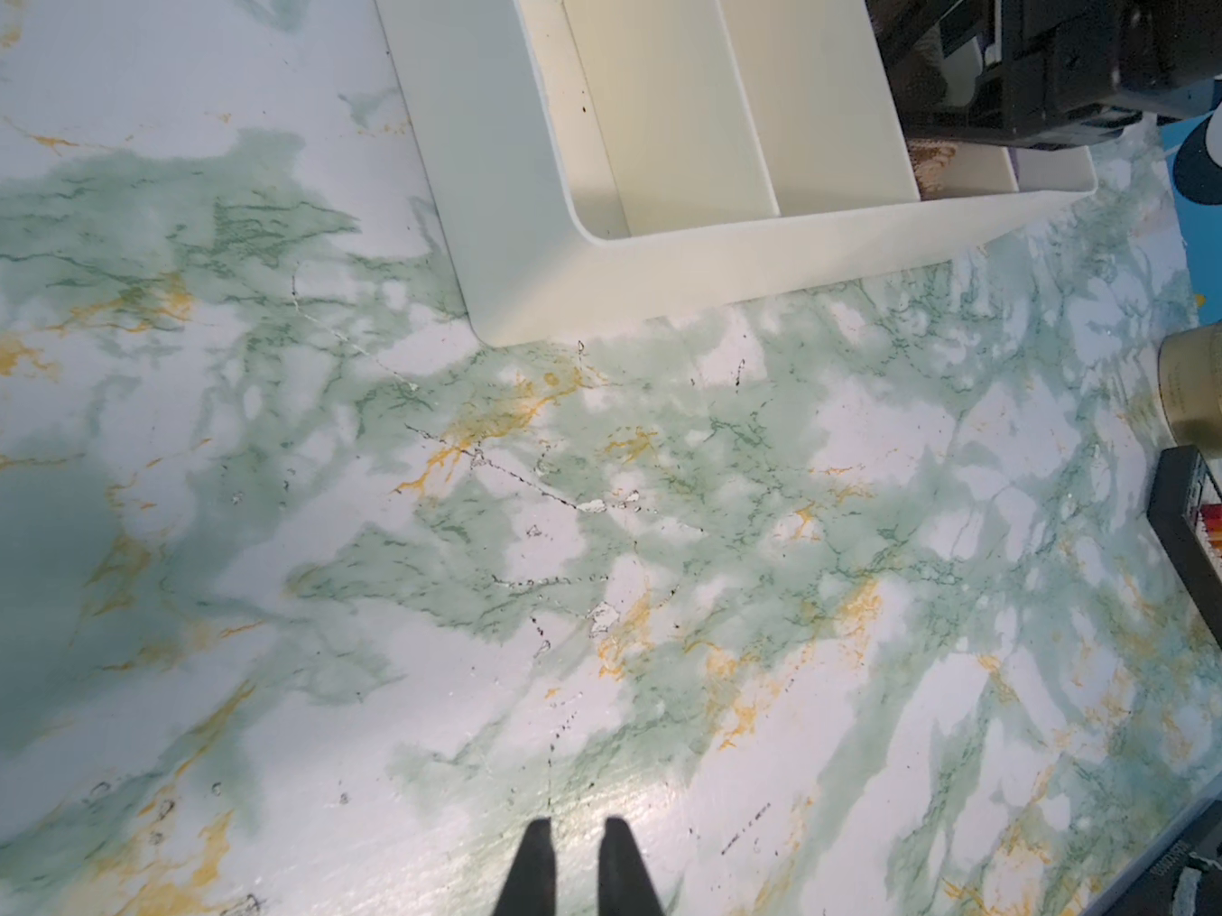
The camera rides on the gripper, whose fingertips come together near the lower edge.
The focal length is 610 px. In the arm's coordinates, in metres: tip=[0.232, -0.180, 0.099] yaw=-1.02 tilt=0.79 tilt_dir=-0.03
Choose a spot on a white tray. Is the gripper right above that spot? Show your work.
White tray: pixel (665, 155)
Spot straight below the gripper: (411, 745)
Offset right in the picture ≈ 0.071 m
Offset up in the picture ≈ 0.178 m
Picture right, in the arm's axes = (cos(yaw), sin(yaw)) = (cos(-1.02), sin(-1.02)) = (0.523, -0.852)
Picture up, in the arm's axes = (-sin(yaw), cos(yaw)) = (0.852, 0.523)
Move = offset right × picture right + offset up × picture up = 0.071 × (0.523, -0.852) + 0.178 × (0.852, 0.523) = (0.189, 0.033) m
Goal = tip + move = (0.232, -0.180) + (0.189, 0.033) = (0.421, -0.147) m
Distance to move = √(0.189² + 0.033²) = 0.192 m
Lined up (within 0.02 m)? 0.192 ≥ 0.02, so no
